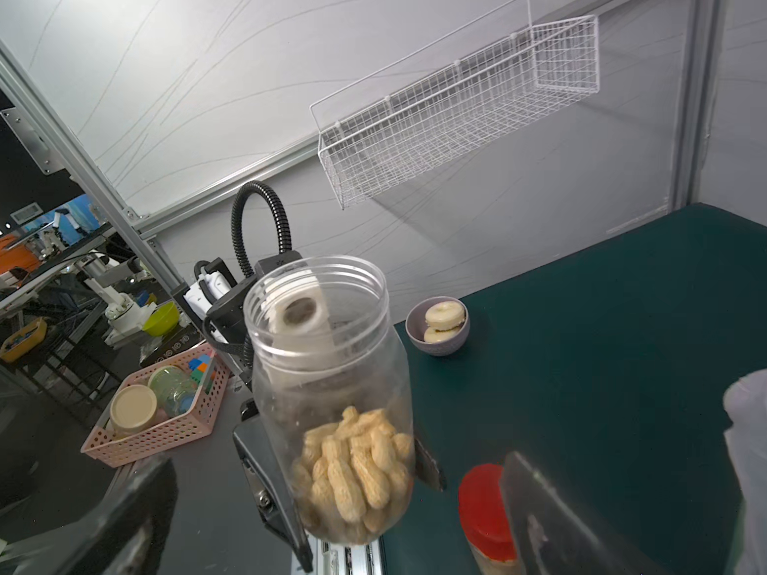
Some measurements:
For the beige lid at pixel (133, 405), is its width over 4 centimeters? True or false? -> True
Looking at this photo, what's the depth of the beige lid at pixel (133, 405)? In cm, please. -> Approximately 67.5 centimeters
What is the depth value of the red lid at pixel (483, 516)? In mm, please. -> Approximately 308 millimeters
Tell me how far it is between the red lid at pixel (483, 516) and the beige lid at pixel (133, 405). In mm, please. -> Approximately 659 millimeters
